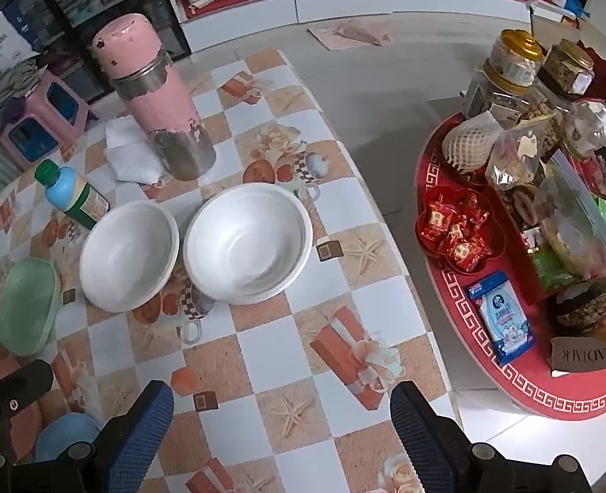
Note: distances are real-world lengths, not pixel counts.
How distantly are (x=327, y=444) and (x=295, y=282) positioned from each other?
0.541ft

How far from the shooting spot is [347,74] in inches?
50.05

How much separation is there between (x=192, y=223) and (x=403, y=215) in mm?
778

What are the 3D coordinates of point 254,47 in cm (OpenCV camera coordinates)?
(-21.9, -101.8, 141.2)

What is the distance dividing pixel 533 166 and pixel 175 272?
639 mm

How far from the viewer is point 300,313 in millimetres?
317

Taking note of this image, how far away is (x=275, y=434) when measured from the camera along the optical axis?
0.887ft

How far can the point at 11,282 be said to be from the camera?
0.343m

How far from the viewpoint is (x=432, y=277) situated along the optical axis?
0.522 metres

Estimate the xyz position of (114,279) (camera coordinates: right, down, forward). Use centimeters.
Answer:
(-22.3, 3.3, 33.9)

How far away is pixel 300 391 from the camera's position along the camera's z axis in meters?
0.286

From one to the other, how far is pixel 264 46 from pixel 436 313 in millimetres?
1464

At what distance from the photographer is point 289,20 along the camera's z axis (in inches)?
54.08

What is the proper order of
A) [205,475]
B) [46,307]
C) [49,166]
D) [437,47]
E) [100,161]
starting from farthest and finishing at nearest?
1. [437,47]
2. [100,161]
3. [46,307]
4. [49,166]
5. [205,475]

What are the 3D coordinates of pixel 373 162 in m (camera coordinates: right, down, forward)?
(0.238, -0.289, 1.063)

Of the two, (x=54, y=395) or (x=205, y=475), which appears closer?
(x=205, y=475)

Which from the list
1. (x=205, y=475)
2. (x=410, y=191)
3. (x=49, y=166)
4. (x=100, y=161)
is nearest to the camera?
(x=205, y=475)

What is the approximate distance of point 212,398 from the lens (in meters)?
0.288

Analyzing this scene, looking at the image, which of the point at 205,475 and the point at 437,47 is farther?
the point at 437,47

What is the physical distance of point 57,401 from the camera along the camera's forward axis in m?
0.288

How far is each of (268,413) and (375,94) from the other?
4.131 feet

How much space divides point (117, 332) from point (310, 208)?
0.263m

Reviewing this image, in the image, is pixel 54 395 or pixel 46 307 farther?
pixel 46 307
